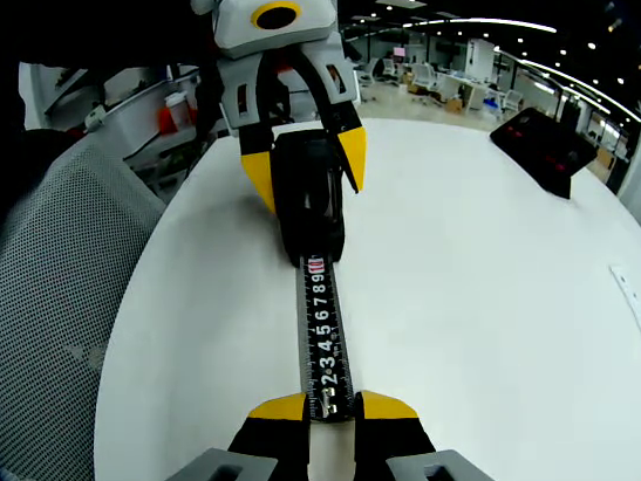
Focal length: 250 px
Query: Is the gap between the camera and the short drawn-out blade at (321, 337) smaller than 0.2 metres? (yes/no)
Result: yes
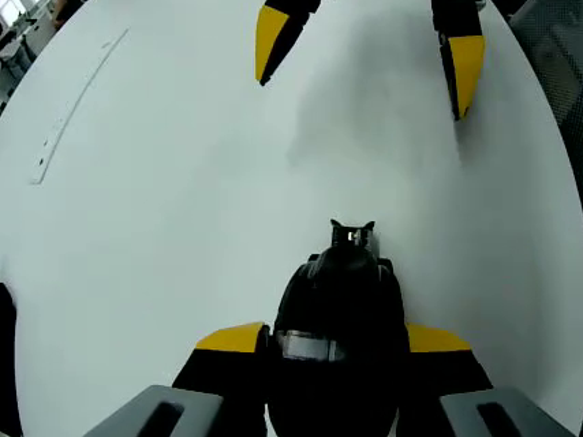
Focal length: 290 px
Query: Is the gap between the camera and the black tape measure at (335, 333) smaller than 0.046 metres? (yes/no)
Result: no
